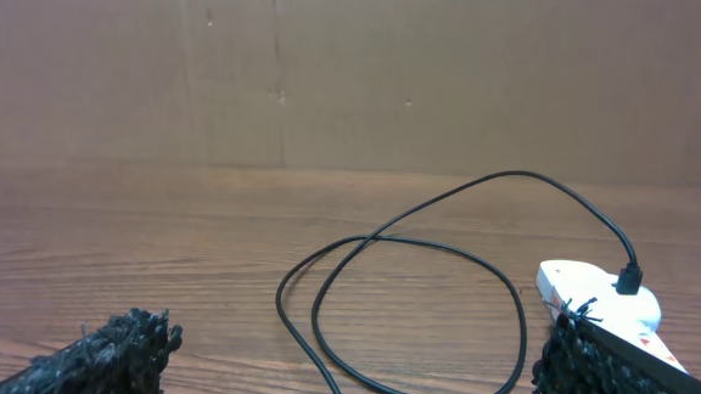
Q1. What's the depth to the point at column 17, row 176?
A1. Around 0.623 m

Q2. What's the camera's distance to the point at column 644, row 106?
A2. Around 0.551 m

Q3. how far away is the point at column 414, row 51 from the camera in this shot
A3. Around 0.555 m

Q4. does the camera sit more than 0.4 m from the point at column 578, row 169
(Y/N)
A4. Y

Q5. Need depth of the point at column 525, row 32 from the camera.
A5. Around 0.527 m

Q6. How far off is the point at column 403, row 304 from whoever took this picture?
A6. Around 0.369 m

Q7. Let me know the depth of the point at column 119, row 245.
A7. Around 0.455 m

